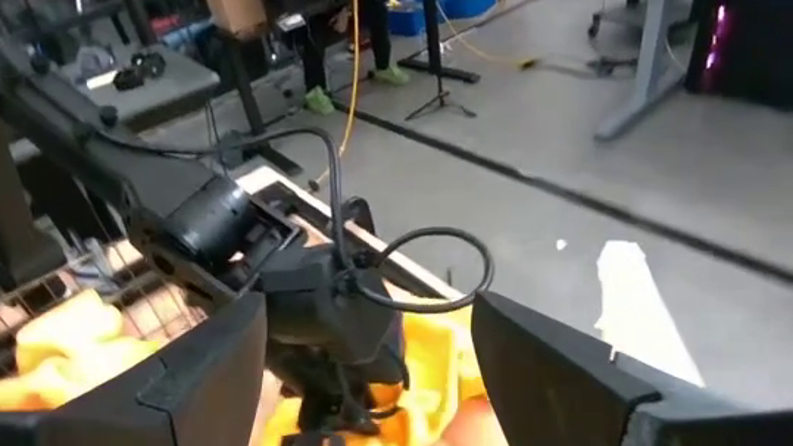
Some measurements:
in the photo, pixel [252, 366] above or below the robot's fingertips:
below
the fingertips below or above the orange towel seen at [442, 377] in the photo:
above
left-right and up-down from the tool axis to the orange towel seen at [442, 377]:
right 3.5 inches and down 8.7 inches
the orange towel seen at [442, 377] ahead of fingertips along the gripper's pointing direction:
10.4 inches
